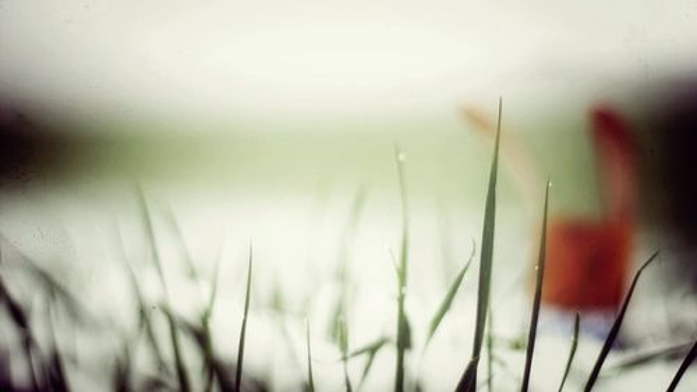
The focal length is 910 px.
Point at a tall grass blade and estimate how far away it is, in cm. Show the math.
Location: (345, 262)
Endpoints: (333, 341), (361, 186)
Size in pixels = √((361 - 333)² + (341 - 186)²) = 158 px
Actual size ≈ 7.2 cm
Distance from the camera = focal length · actual size / size in pixels = 910 · 7.2 / 158 = 41.5 cm
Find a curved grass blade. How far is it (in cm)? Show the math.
Location: (448, 299)
Endpoints: (424, 348), (474, 244)
Size in pixels = √((474 - 424)² + (348 - 244)²) = 115 px
Actual size ≈ 4.0 cm
Distance from the camera = focal length · actual size / size in pixels = 910 · 4.0 / 115 = 31.7 cm
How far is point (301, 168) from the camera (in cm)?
53.2
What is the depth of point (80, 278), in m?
0.436
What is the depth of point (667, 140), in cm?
57.4
